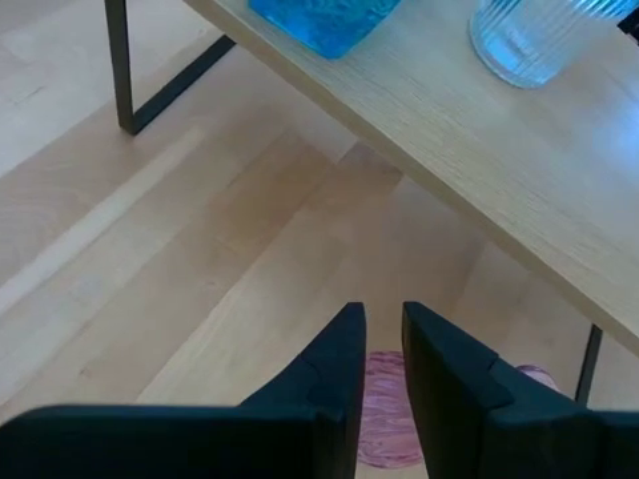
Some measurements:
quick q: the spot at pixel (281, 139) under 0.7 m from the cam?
Yes
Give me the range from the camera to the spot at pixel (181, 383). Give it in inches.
About 9.8 in from the camera.
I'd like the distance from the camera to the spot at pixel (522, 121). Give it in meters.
Depth: 0.201 m.
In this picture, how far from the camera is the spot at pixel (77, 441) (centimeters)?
Looks like 3.6 cm.
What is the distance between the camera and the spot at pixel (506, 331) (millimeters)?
338 mm from the camera.
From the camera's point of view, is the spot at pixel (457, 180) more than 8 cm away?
Yes
